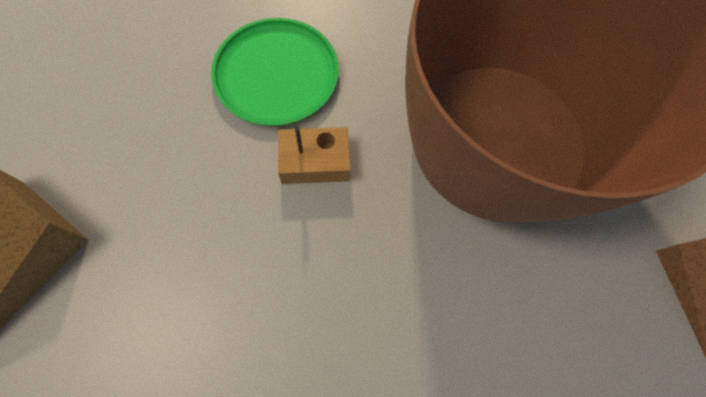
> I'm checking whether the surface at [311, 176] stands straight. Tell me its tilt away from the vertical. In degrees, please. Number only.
1
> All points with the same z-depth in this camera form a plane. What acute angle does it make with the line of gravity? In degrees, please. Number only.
71
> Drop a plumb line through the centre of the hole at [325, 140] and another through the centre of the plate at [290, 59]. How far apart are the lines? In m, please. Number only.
0.11
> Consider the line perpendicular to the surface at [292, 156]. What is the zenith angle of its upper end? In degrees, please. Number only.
0
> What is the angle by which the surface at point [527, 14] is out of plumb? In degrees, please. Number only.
11
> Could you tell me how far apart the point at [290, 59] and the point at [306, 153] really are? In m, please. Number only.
0.13
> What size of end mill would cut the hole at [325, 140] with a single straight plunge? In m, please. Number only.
0.02
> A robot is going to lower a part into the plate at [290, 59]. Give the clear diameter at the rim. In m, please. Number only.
0.13
